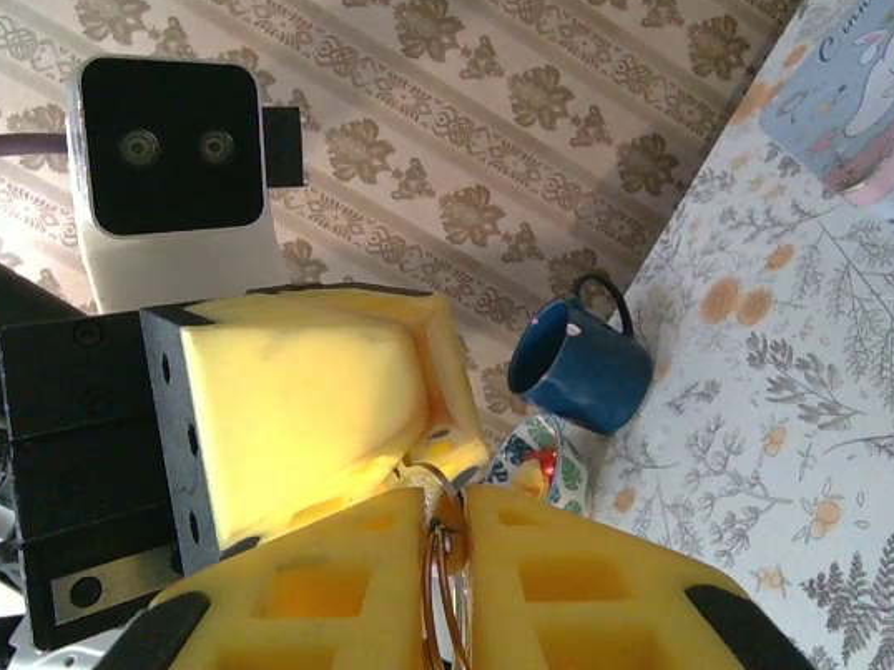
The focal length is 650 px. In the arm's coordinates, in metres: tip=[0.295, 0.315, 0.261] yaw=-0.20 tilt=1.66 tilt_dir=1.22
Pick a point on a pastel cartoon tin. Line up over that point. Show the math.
Pastel cartoon tin: at (881, 72)
Where the gripper would land: (445, 517)
Gap right in the picture: about 0.178 m
Gap up in the picture: about 0.259 m
Picture right, in the arm's axes = (cos(yaw), sin(yaw)) = (cos(-0.20), sin(-0.20)) = (0.980, -0.199)
Picture up, in the arm's axes = (-sin(yaw), cos(yaw)) = (0.199, 0.980)
Move = gap right * picture right + gap up * picture up = 0.178 * (0.980, -0.199) + 0.259 * (0.199, 0.980) = (0.226, 0.218) m
New position = tip + move = (0.295, 0.315) + (0.226, 0.218) = (0.521, 0.533) m
Length of the move = sqrt(0.226^2 + 0.218^2) = 0.314 m
Lined up before moving (within 0.02 m)? 0.314 >= 0.02, so no
